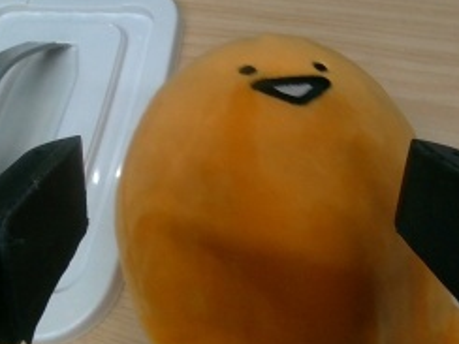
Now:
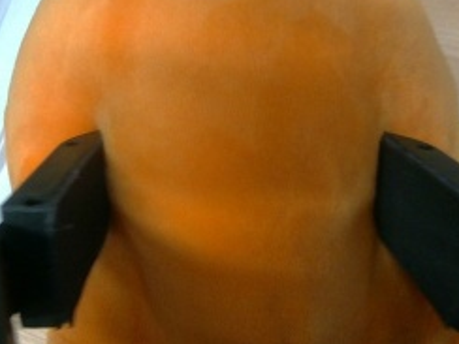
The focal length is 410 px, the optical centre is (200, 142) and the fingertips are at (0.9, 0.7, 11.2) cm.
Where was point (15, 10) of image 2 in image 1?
[74, 106]
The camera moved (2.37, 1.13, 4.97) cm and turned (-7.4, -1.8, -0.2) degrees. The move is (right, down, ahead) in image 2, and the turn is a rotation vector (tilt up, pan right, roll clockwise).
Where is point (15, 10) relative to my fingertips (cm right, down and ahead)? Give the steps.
Match in image 1: (74, 106)
Lens distortion: small
With the camera's turn undone = (74, 106) rotated by (7.4, 1.8, 0.2) degrees = (86, 52)
Parallax in x = 86 - 15 = 71 px
Pixels from centre = 86 - 200 = -114 px
Depth = (focal length * move right - pixels from centre * move ahead) / parallax = (410 * 2.37 - (-114) * 4.97) / 71 = (971.7 - (-566.58)) / 71 = 1538.28 / 71 = 21.7 cm
Right of the camera = (x - centre x) * depth / focal length = (15 - 200) * 21.7 / 410 = -9.8 cm
Down from the camera = (y - centre y) * depth / focal length = (10 - 142) * 21.7 / 410 = -7.0 cm
From the fingertips = (right, down, depth) - fingertips = (-9.8, -7.0, 21.7) - (0.9, 0.7, 11.2) = (-10.7, -7.7, 10.5) cm
Between the fingers? no
